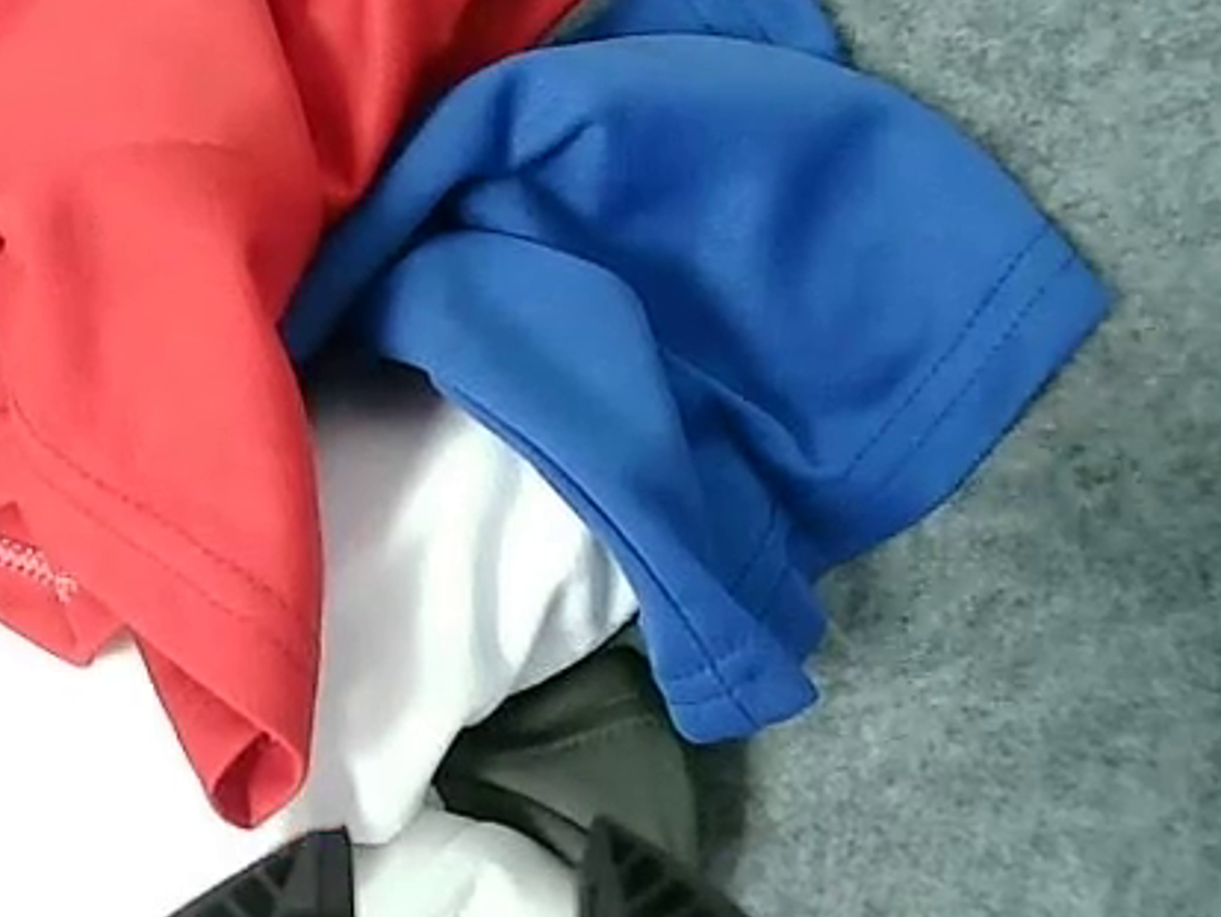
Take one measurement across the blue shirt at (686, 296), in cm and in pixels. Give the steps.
True span ≈ 11.5 cm
Edge pixels: (464, 85), (919, 518)
Apparent span = √((919 - 464)² + (518 - 85)²) = 628 px
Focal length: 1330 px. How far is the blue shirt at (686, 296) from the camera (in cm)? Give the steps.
Distance from the camera = focal length · true span / apparent span = 1330 · 11.5 / 628 = 24.4 cm
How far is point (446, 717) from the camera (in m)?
0.23
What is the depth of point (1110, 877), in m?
0.24
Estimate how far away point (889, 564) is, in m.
0.26
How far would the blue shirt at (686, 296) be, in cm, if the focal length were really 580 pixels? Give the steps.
Distance from the camera = focal length · true span / apparent span = 580 · 11.5 / 628 = 10.6 cm
